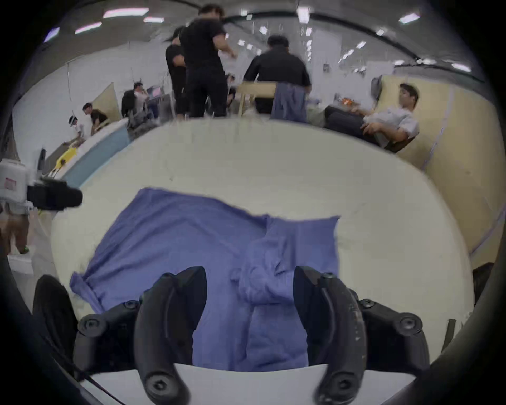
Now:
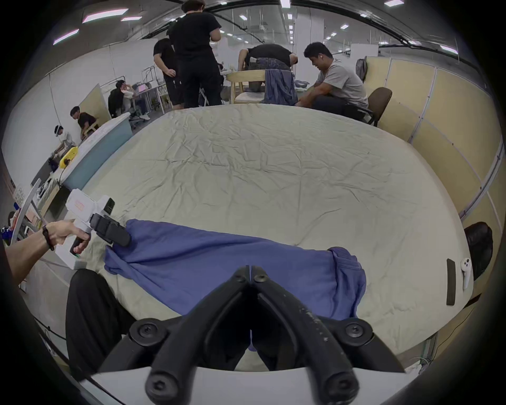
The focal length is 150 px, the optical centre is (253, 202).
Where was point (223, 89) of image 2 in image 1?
[233, 101]
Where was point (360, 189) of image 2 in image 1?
[365, 241]
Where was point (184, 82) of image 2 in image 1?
[191, 91]
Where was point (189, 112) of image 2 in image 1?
[190, 124]
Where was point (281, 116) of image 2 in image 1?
[284, 135]
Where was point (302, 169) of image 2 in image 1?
[292, 209]
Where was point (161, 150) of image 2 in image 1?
[147, 165]
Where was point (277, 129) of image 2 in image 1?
[274, 151]
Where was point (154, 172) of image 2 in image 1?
[133, 191]
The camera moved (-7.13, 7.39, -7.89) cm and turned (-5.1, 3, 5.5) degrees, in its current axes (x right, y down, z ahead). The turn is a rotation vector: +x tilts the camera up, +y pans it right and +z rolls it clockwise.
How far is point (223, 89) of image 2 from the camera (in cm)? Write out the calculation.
In image 1: (233, 101)
Lens distortion: too large to triangulate
Depth by eye ≈ 164.3 cm
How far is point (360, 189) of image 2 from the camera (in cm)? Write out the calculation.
In image 1: (365, 241)
Lens distortion: too large to triangulate
Depth by eye ≈ 35.5 cm
